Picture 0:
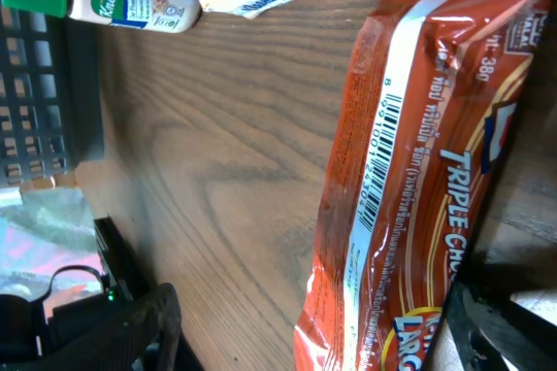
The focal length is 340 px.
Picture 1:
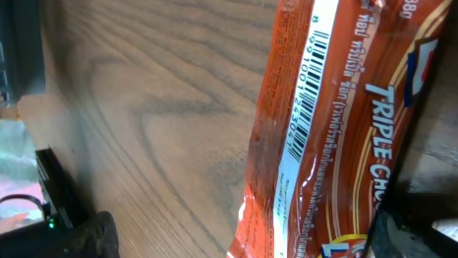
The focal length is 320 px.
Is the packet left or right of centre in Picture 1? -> right
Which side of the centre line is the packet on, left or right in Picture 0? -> right
